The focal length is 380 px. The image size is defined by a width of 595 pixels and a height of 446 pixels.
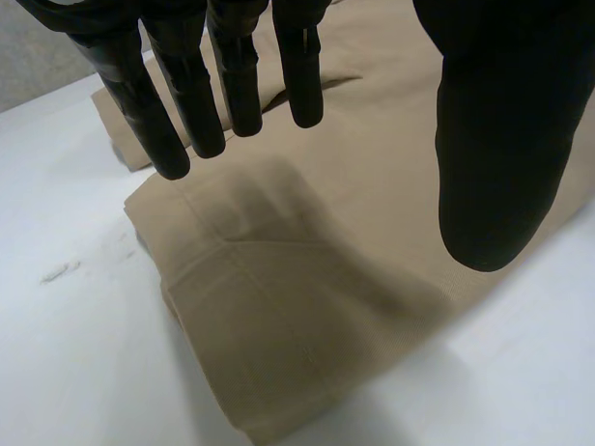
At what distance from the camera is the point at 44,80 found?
664 millimetres

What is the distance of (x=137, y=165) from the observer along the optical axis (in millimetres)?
393

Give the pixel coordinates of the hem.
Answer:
[272,319]

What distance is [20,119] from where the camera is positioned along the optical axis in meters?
0.59

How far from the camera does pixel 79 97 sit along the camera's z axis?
60.5cm

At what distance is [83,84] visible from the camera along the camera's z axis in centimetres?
65.6
